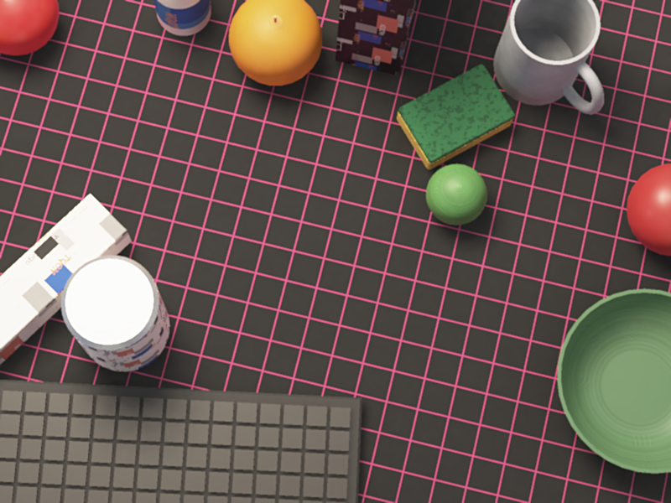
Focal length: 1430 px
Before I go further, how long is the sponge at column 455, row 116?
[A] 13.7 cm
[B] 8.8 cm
B

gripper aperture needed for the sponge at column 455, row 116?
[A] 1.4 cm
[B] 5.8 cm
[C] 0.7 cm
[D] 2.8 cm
B

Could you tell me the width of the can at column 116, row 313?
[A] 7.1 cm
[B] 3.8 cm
A

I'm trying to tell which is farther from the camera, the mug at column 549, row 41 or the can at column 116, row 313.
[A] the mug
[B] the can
A

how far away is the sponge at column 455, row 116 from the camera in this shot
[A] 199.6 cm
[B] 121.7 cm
B

